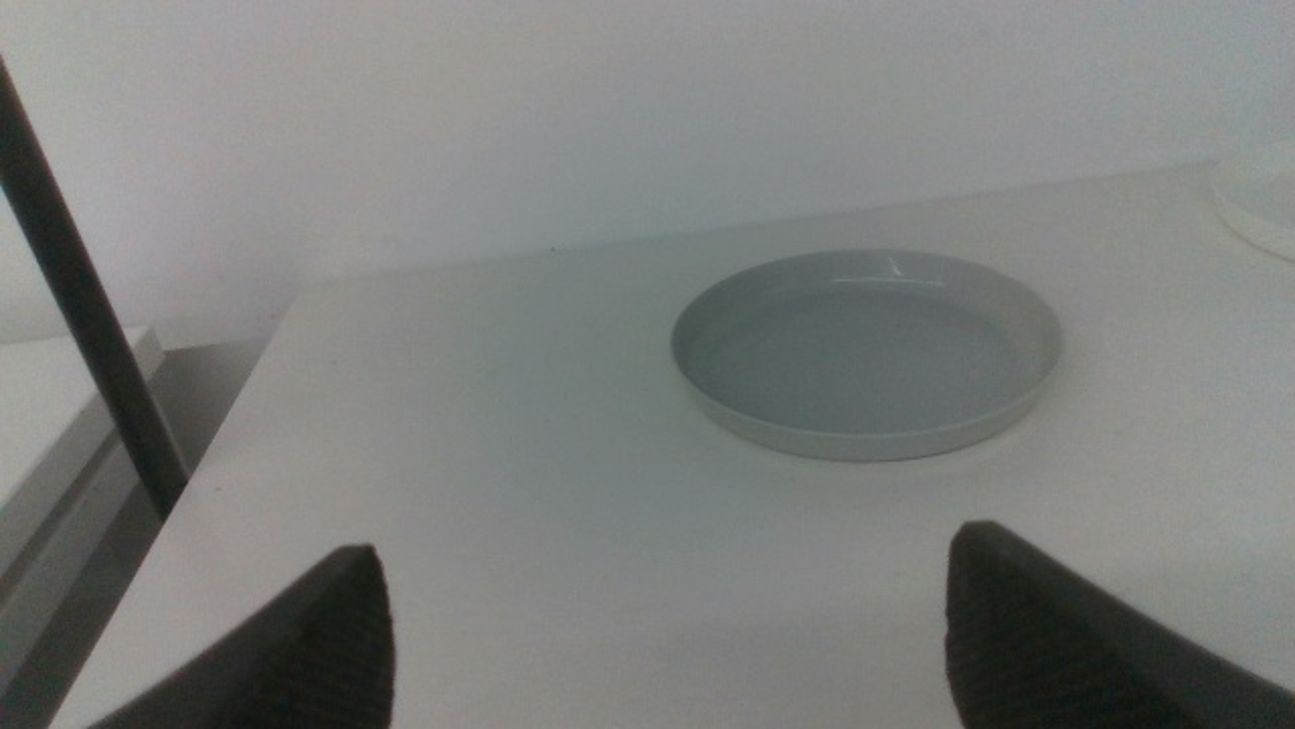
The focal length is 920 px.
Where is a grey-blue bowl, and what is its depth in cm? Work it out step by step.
Pixel: (867, 353)
Opposite edges: (672, 355), (1059, 355)
Size in pixels = 1059 - 672 = 387 px
Actual size ~ 18.7 cm
Depth = focal length * actual size / size in pixels = 920 * 18.7 / 387 = 44.5 cm
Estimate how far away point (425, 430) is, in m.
0.463
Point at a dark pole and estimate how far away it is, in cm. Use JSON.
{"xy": [92, 304], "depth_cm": 39.4}
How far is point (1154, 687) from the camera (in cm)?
7.8
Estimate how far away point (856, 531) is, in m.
0.363
